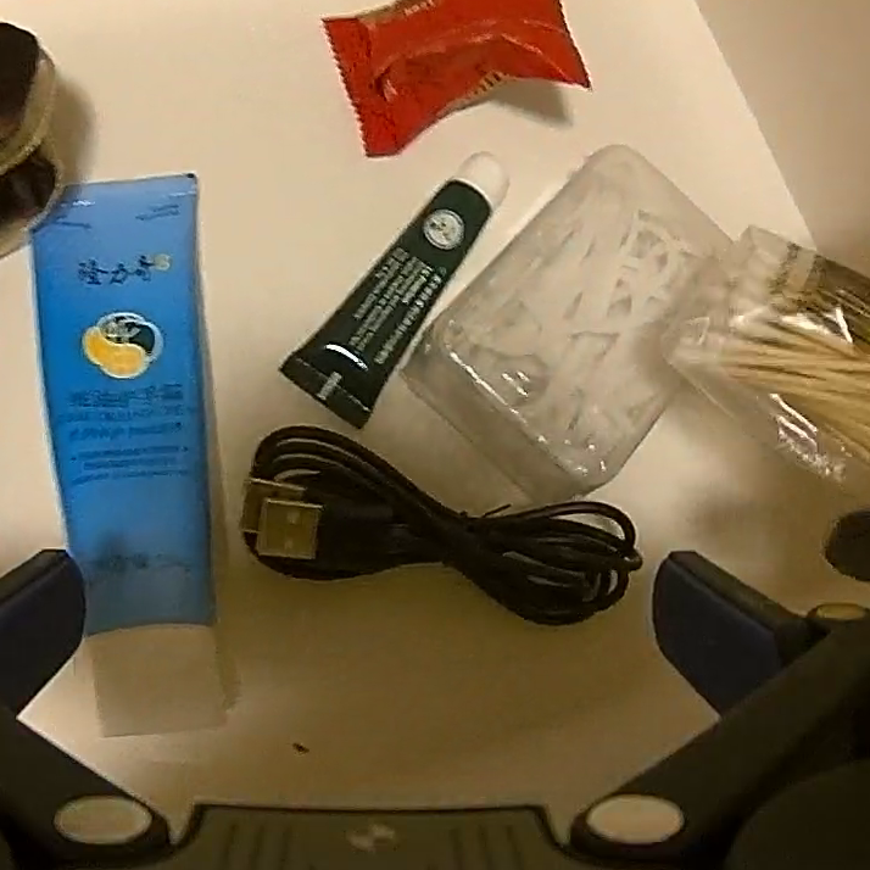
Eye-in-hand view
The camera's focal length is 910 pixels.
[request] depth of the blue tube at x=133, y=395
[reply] Its depth is about 7.9in.
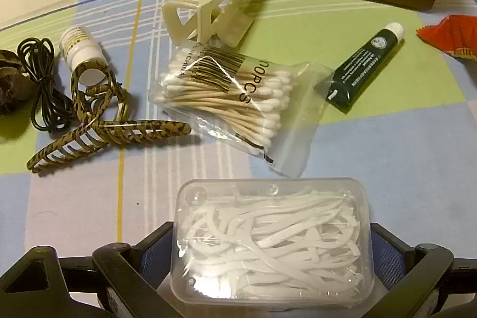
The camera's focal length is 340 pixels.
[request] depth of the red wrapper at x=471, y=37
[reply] Its depth is about 7.4in.
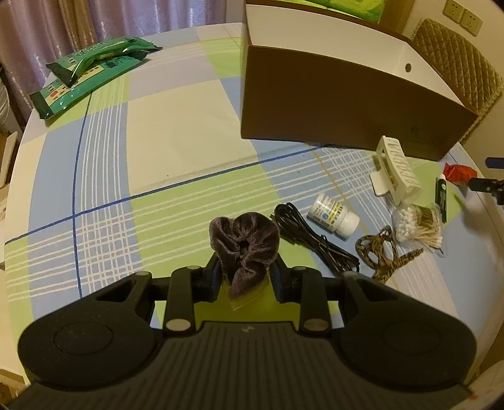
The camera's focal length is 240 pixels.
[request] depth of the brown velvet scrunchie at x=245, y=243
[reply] Its depth is about 5.4in.
